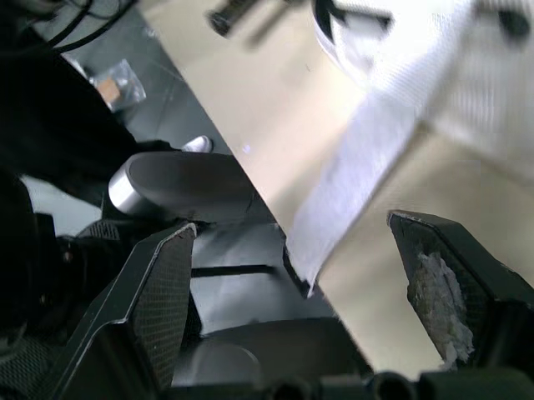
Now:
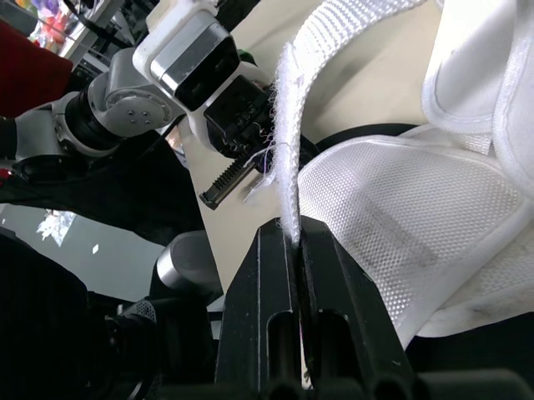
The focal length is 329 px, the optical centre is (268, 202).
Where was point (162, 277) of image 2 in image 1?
[115, 202]
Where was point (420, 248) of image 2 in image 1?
out of view
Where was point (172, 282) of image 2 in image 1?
[129, 206]
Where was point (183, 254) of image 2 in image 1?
[144, 173]
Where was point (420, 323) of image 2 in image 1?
out of view
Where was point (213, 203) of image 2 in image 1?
[223, 26]
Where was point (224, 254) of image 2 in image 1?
[227, 114]
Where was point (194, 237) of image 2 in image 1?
[154, 156]
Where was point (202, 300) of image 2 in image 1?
[168, 227]
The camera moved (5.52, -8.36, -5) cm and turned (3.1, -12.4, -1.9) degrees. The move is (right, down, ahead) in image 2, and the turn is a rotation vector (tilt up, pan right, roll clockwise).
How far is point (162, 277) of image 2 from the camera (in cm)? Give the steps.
Same point in image 1: (115, 202)
Lens distortion: small
With the camera's turn undone = (115, 202) rotated by (-3.1, 12.4, 1.9) degrees = (195, 216)
Disparity in y = 216 - 277 = -61 px
Pixels from centre = 216 - 202 = 14 px
Depth = (focal length · move down - pixels from centre · move ahead) / disparity = (329 · (-8.36) - 14 · (-5)) / (-61) = (-2750.44 - (-70)) / (-61) = -2680.44 / (-61) = 43.9 cm
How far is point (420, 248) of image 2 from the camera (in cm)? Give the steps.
Same point in image 1: out of view, so can't triangulate
Depth ≈ 12.2 cm
